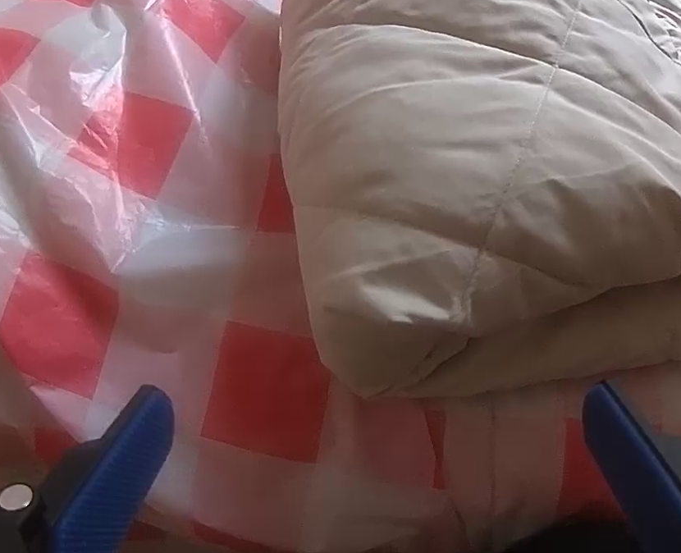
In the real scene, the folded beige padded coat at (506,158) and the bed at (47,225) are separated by 209 mm, point to point.
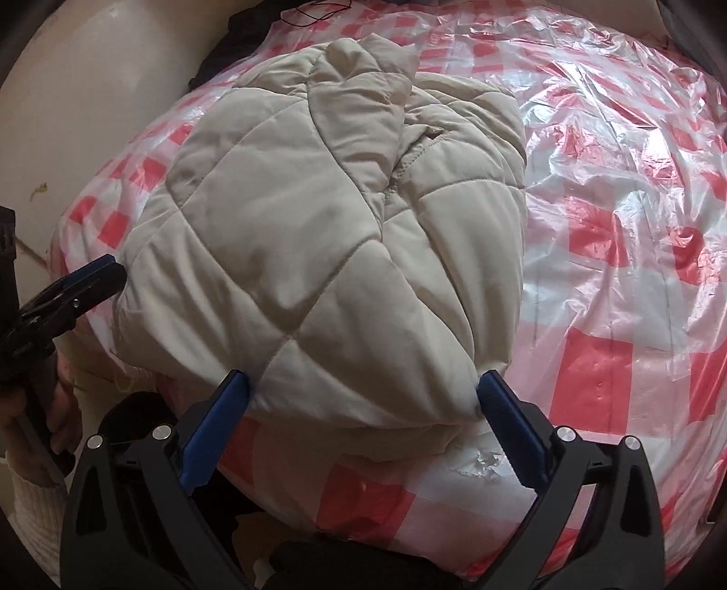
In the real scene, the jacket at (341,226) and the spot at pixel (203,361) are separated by 85 mm, point to point.
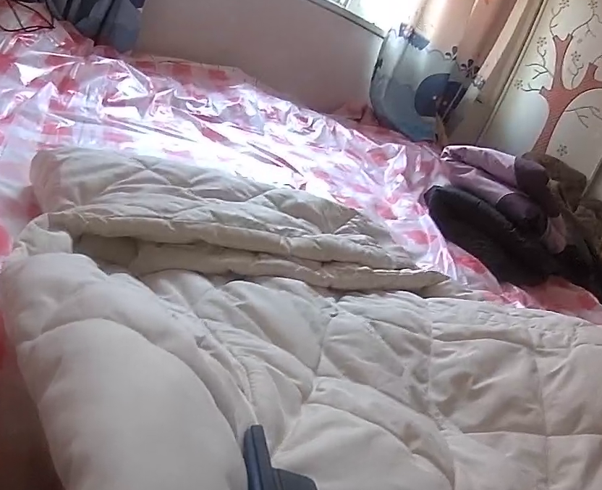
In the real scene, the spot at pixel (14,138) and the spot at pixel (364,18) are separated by 1413 mm, point to point.
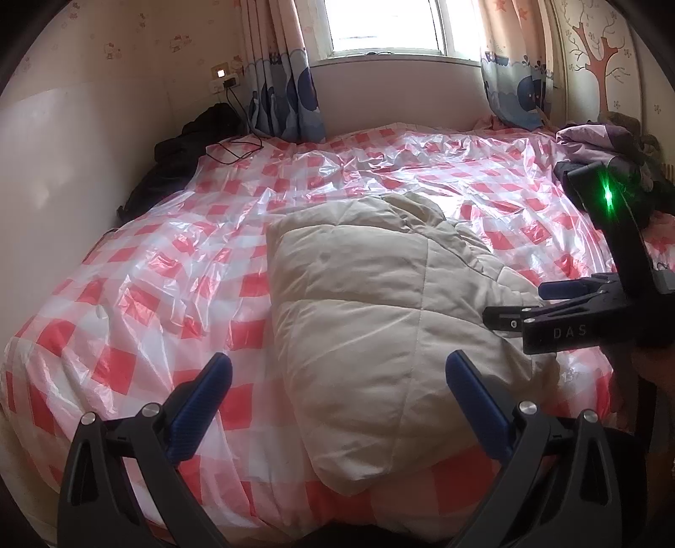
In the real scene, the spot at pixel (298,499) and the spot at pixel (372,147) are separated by 1020 mm, point to point.
